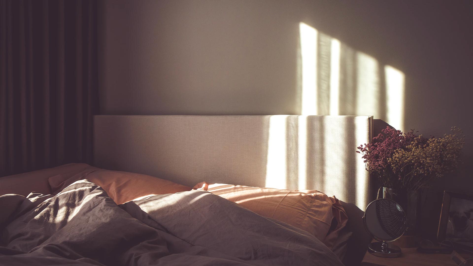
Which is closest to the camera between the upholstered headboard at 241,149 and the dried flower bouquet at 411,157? It's the dried flower bouquet.
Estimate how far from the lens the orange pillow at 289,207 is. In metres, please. 1.57 m or so.
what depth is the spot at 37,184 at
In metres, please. Somewhere near 1.96 m.
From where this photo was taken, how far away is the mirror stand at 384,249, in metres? It's roughly 1.41 m from the lens.
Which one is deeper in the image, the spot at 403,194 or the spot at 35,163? It would be the spot at 35,163.
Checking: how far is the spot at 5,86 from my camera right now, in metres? Around 2.06 m.
